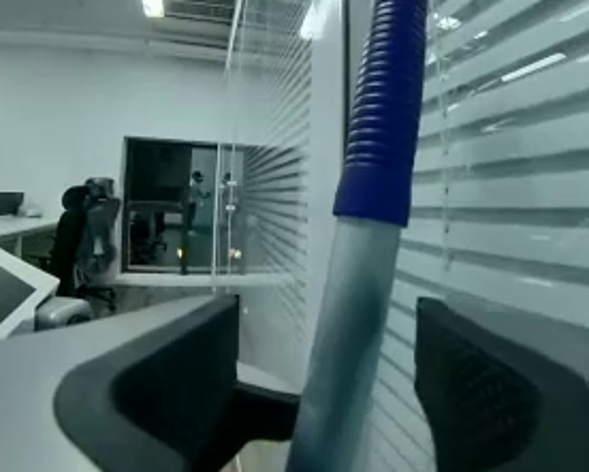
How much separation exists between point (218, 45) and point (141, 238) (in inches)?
107.50

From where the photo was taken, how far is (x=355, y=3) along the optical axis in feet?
0.837

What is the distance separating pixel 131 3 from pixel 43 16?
1179 mm

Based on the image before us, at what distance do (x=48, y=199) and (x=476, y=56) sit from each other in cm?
459.7

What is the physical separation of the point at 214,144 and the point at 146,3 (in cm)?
204.3

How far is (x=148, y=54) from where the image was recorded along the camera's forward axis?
3.394 metres

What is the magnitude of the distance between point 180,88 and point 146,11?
1.349 m

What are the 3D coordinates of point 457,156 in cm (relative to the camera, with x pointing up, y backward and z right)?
(4.3, -17.3, 9.7)

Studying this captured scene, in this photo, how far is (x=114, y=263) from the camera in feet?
10.553

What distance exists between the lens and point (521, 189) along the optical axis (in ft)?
0.442

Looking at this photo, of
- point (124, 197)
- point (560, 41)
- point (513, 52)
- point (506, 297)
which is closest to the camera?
point (560, 41)

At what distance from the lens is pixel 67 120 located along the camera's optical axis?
11.203 ft

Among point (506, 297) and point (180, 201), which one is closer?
point (506, 297)

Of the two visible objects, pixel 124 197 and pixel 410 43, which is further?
pixel 124 197

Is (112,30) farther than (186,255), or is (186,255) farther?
(186,255)

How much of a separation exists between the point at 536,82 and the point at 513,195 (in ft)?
0.187

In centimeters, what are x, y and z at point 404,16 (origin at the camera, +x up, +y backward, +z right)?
(10.6, -12.8, 5.4)

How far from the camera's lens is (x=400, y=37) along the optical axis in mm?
127

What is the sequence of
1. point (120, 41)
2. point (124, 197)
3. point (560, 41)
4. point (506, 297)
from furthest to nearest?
point (124, 197) > point (120, 41) > point (506, 297) > point (560, 41)

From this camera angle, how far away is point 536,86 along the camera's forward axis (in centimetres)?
11.5

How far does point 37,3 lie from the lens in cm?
283.3

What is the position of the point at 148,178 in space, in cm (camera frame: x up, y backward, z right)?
(69.4, -409.6, -195.7)

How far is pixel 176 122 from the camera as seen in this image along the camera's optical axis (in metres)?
3.905
